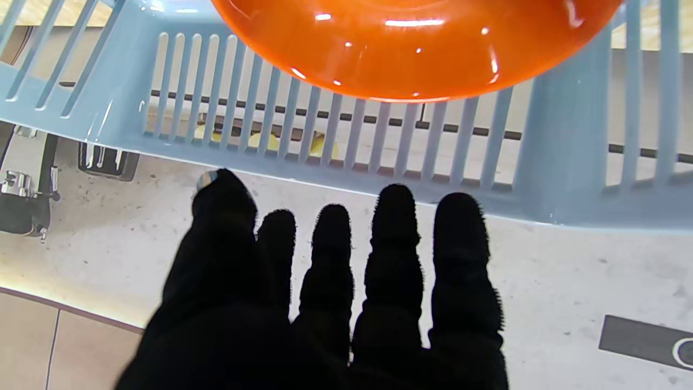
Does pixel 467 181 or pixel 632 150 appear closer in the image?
pixel 632 150

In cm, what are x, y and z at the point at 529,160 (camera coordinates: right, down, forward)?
(14.2, -2.9, 20.8)

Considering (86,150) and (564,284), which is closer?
(564,284)

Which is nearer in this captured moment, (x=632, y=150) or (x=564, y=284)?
(x=632, y=150)

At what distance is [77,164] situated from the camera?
435 mm

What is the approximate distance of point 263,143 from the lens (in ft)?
0.887

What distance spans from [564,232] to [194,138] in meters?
0.388

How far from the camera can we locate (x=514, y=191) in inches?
8.27

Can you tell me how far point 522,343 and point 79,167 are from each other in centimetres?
62.3

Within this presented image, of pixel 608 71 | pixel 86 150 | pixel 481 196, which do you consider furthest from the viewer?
pixel 86 150

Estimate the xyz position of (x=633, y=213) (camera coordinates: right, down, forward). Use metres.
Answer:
(0.141, 0.005, 0.135)

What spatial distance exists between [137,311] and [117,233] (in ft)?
0.396

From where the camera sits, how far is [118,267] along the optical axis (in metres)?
0.443

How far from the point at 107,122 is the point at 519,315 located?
47.5 centimetres

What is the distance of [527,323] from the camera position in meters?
0.311

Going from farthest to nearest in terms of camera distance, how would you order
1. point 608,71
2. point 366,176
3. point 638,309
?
point 638,309 > point 366,176 > point 608,71

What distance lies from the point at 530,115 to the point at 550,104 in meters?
0.015

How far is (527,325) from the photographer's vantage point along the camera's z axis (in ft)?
1.020

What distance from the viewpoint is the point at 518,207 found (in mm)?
205

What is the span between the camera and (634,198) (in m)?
0.135

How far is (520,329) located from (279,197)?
0.321m

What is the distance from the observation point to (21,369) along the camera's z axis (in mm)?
450

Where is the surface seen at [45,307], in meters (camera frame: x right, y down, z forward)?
(-0.442, 0.165, 0.450)
